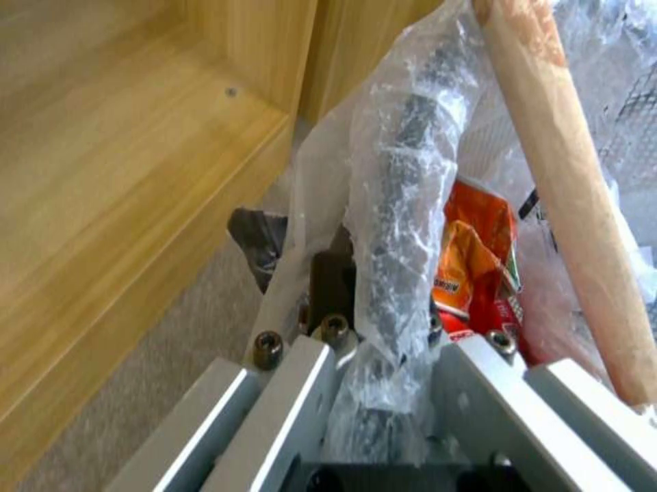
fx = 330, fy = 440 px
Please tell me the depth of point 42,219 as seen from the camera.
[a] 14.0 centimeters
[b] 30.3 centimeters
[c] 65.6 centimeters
b
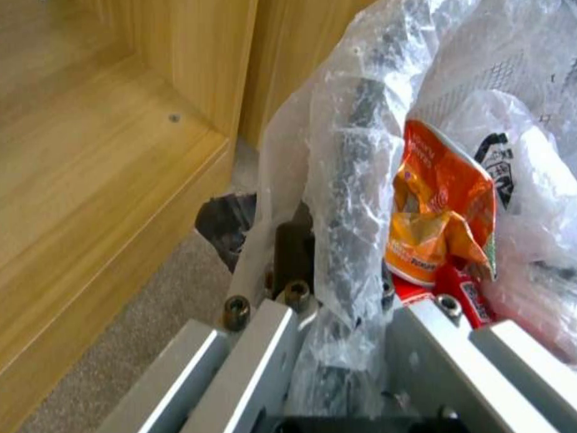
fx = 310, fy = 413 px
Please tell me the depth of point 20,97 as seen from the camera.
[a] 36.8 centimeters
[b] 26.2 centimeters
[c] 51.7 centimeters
a
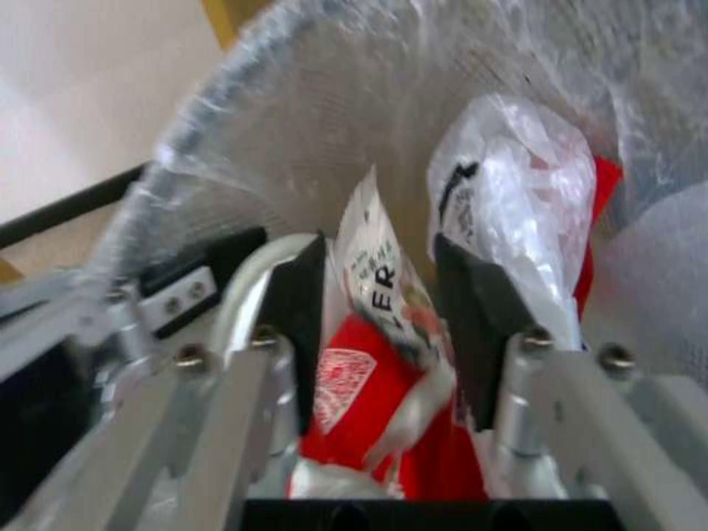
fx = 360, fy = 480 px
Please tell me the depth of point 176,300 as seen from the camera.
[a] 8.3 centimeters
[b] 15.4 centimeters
b
